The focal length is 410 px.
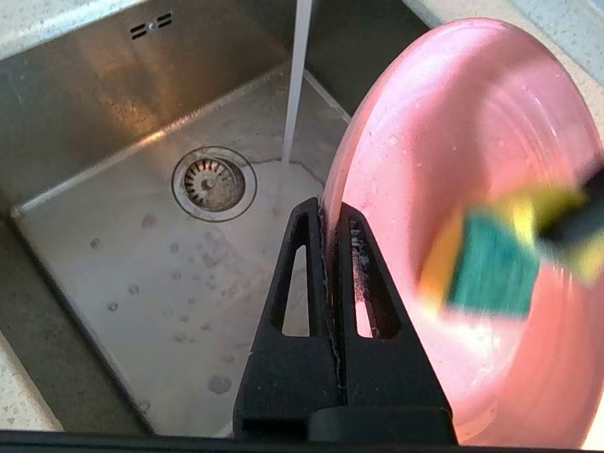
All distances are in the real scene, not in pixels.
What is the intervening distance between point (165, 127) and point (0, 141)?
0.212 m

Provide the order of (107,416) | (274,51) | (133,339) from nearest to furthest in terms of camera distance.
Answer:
(107,416)
(133,339)
(274,51)

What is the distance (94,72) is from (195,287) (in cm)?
27.2

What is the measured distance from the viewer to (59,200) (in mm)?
521

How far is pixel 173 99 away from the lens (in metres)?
0.552

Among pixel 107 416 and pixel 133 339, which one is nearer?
pixel 107 416

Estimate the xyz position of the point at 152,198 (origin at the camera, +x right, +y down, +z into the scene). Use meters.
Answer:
(-0.203, -0.038, 0.549)

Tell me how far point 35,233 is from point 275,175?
322 millimetres

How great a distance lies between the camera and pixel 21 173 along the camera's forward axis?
46.8 centimetres

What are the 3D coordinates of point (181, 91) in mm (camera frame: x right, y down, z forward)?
(-164, -183, 551)

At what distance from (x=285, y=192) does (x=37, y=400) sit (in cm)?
40.0

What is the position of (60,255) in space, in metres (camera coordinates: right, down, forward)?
(-0.300, 0.035, 0.495)

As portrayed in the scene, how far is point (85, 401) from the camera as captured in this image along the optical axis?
0.335 metres

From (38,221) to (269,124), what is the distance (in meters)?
0.343

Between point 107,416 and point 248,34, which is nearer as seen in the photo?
point 107,416

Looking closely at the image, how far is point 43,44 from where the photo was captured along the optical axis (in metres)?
0.370

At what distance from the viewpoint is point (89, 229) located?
51.6 cm

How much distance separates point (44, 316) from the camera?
385mm

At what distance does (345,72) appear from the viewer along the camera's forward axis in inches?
23.85

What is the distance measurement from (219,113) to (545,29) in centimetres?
42.4

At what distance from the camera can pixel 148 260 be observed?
1.696ft

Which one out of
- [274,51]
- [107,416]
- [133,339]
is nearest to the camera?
[107,416]

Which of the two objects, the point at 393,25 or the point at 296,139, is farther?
the point at 296,139
